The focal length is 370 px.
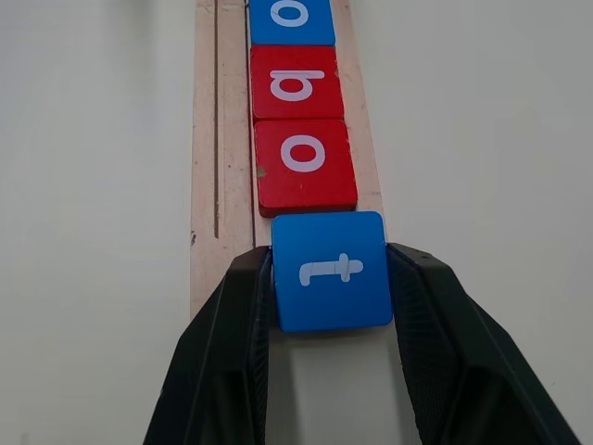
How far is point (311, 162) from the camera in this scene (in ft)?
0.355

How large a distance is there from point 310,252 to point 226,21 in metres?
0.095

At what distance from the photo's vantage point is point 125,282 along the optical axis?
0.107 metres

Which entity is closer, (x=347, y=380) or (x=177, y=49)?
(x=347, y=380)

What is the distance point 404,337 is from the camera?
0.280 feet

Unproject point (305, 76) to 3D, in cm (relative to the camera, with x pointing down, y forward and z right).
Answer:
(-4.7, 11.9, 0.5)

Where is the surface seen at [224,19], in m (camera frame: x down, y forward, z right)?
(-0.075, 0.133, -0.024)

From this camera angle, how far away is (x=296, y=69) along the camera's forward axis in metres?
0.119

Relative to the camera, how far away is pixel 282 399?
0.320 ft

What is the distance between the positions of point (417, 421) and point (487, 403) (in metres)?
0.023

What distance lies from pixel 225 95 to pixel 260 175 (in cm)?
3.8

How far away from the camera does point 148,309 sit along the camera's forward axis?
10.5 centimetres

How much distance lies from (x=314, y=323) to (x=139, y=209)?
6.7cm

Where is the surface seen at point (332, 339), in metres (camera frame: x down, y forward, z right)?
(0.034, 0.105, 0.012)

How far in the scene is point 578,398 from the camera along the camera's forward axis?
0.354 ft

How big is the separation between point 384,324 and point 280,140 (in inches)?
2.34

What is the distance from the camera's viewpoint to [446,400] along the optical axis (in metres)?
0.064

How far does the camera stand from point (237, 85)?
12.6 cm

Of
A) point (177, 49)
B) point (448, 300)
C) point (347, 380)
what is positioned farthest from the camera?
point (177, 49)

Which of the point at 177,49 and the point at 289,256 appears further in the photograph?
the point at 177,49

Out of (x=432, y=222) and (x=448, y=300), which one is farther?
(x=432, y=222)

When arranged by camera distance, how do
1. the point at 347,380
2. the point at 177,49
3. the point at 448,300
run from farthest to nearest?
the point at 177,49 → the point at 347,380 → the point at 448,300

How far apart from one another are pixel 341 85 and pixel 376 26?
0.130 ft
